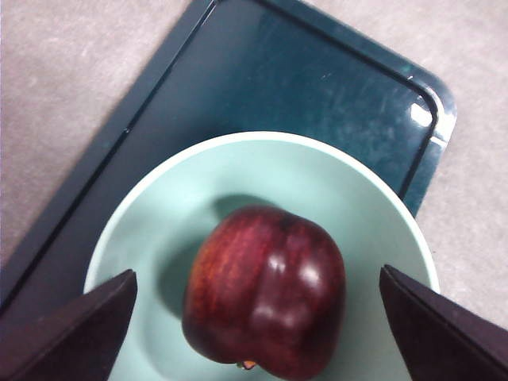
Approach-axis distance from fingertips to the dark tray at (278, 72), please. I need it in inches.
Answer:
4.4
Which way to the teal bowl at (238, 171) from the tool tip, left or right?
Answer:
left
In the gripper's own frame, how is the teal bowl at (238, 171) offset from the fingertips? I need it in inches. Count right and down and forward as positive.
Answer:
[-0.4, -0.9, 2.0]
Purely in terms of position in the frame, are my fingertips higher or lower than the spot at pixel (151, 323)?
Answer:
Higher
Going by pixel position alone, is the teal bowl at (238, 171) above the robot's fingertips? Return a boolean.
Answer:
True
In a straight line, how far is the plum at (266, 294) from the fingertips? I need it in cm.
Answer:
1.1
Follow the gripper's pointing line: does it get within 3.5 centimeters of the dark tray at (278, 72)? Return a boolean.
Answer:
False
